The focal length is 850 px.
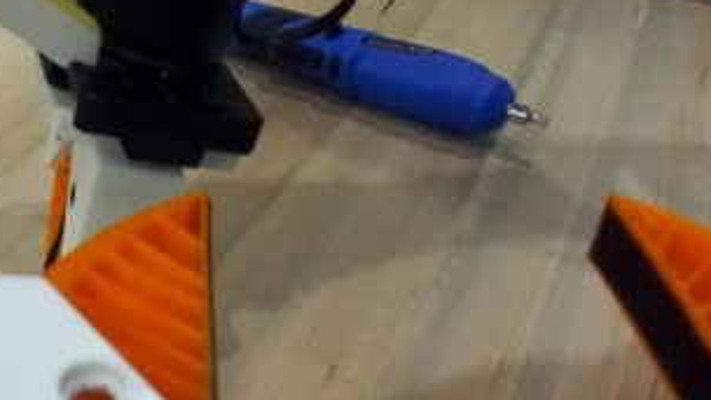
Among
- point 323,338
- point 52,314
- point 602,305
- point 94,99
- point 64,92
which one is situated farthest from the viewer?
point 602,305

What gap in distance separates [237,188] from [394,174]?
94mm

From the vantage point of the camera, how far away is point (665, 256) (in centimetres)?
19.8

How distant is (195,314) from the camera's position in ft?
0.539

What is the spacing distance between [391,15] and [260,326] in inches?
14.09

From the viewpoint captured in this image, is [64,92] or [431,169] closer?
[64,92]

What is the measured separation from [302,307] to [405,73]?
7.46 inches

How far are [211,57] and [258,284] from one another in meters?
0.151

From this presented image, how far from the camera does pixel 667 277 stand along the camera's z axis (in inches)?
7.89

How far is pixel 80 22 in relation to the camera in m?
0.264

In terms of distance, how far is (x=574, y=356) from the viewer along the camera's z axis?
0.413m

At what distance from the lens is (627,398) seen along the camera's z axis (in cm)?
39.8

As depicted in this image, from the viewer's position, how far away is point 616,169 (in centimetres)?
54.4

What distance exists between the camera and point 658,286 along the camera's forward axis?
20.1 centimetres

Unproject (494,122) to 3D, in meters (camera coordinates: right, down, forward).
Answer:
(0.081, -0.047, 0.533)

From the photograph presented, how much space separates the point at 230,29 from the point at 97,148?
0.063 meters

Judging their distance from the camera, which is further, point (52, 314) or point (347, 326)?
point (347, 326)

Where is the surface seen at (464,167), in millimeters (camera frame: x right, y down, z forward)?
(62, -20, 522)

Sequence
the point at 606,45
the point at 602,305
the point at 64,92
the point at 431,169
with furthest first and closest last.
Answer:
the point at 606,45 → the point at 431,169 → the point at 602,305 → the point at 64,92

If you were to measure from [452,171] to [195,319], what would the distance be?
1.216 ft

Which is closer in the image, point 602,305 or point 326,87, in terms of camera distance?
point 602,305

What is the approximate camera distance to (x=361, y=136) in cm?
53.1

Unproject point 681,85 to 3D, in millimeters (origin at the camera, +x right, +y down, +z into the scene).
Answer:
(224, -81, 647)
